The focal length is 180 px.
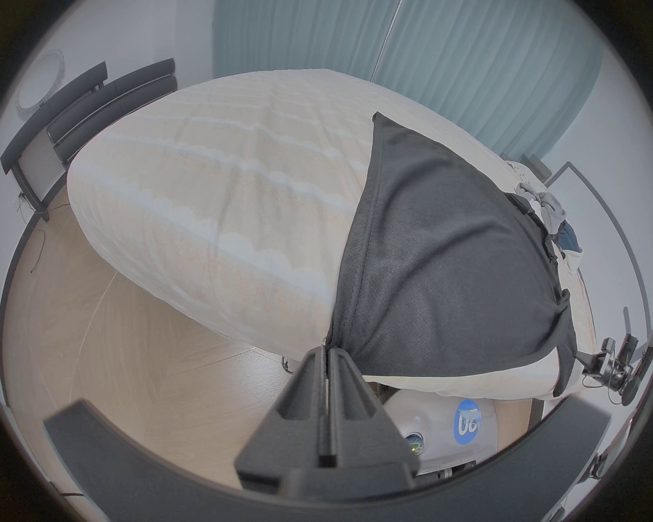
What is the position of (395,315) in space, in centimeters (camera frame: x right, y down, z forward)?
(4.7, 3.7, 11.2)

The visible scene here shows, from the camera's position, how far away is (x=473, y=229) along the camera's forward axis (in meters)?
0.158

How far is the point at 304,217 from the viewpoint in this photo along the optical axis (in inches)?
5.24

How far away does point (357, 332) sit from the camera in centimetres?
10.4

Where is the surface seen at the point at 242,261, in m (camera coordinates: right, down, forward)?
(-0.056, 0.000, 0.112)

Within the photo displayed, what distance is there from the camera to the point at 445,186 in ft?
0.620

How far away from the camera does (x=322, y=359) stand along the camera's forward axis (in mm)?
78

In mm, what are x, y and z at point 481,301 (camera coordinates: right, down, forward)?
(139, 37, 124)

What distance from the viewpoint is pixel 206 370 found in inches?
14.96

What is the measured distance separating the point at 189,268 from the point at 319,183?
0.131 meters

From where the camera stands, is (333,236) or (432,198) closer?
(333,236)

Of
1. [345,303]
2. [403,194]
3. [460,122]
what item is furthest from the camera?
[460,122]

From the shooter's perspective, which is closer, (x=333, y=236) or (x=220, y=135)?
(x=333, y=236)

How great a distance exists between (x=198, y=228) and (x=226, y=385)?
48.0cm

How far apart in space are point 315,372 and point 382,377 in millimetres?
66

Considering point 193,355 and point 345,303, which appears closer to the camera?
point 345,303

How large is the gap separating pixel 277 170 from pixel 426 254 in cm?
15.2

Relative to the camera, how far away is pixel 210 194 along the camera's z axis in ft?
0.409

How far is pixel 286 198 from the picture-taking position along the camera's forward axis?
13.9 cm

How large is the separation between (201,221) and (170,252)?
0.124 ft

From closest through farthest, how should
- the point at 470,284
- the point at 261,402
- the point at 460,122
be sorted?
the point at 470,284, the point at 261,402, the point at 460,122

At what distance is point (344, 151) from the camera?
19.7 centimetres

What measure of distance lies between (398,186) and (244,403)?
0.583 meters
